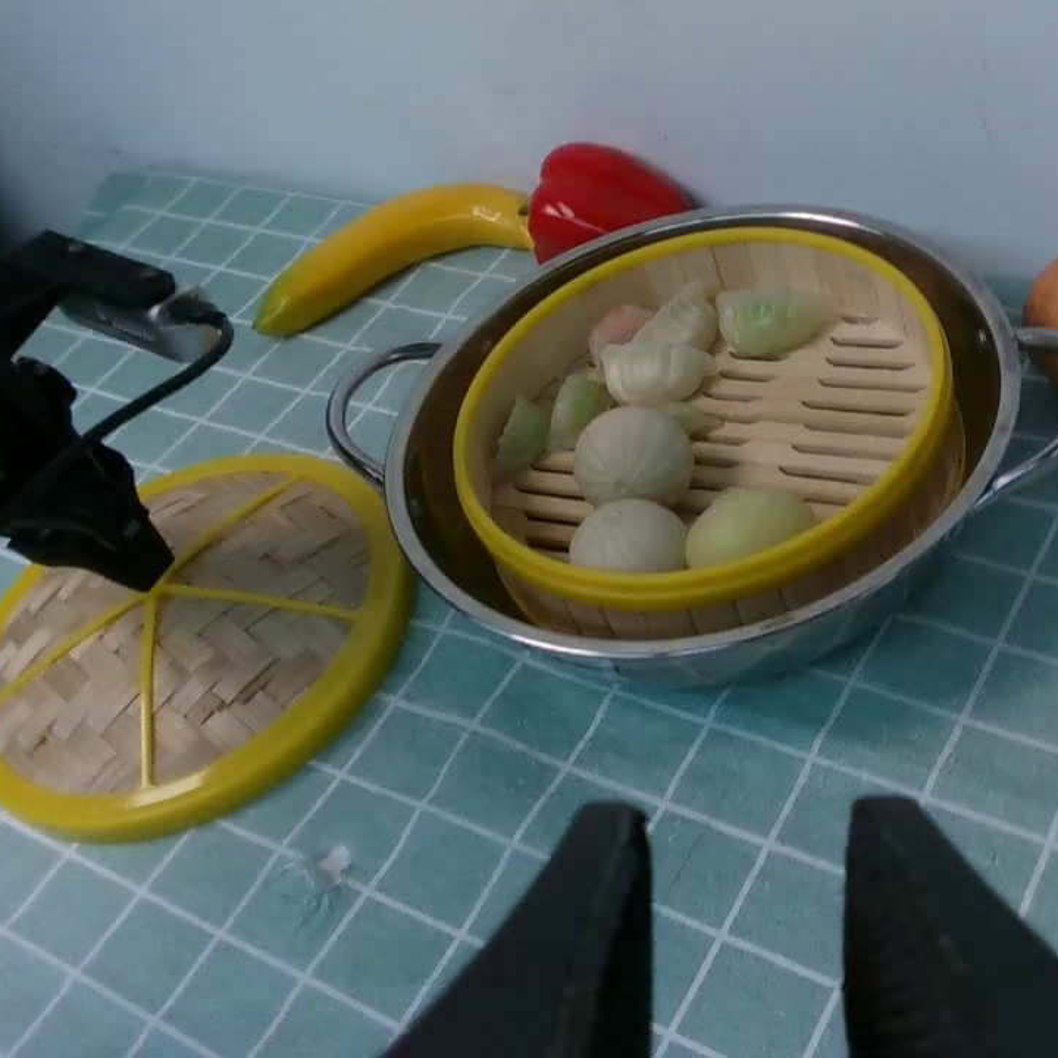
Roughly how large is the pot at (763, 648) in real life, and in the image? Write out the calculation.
True size ~ 26.8 cm
Opposite edges: (438, 594), (991, 294)
Size in the image = sqrt((991 - 438)**2 + (594 - 294)**2) = 629 px
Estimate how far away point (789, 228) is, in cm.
64.3
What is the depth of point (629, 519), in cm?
53.0
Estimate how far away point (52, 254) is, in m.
0.531
